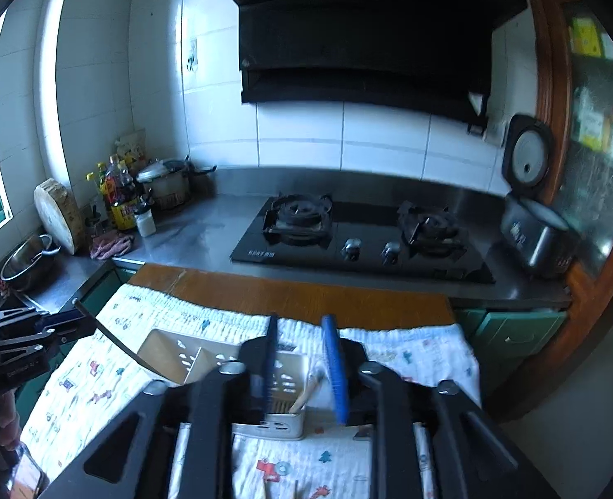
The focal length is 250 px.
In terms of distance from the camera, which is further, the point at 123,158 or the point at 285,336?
the point at 123,158

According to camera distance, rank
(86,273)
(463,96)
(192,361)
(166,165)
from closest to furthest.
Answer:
(192,361), (86,273), (463,96), (166,165)

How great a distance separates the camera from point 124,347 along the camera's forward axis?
20.1cm

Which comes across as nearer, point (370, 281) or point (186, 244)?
point (370, 281)

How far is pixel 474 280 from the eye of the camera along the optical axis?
585 mm

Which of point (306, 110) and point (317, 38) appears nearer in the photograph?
point (317, 38)

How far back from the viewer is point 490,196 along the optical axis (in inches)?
33.73

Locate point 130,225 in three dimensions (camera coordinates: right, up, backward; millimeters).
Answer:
(-635, 90, -760)

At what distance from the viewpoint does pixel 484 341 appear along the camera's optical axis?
56.6 cm

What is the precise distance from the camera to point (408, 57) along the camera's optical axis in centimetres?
60.2

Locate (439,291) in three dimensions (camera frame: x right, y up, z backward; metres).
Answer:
(0.324, -0.100, -0.556)

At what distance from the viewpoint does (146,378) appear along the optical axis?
0.330 meters

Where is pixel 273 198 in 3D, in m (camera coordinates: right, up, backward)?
(-0.128, 0.199, -0.976)

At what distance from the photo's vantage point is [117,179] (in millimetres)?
703

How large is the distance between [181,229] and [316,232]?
0.455m

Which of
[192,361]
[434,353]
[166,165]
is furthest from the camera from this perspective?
[166,165]

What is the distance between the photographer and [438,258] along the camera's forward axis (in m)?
0.666

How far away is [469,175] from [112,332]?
49.70 inches

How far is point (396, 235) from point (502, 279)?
37.2cm

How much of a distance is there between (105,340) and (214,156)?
0.842 metres

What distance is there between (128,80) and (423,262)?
4.728ft

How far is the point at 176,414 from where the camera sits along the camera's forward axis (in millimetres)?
61

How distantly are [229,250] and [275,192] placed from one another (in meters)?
0.405
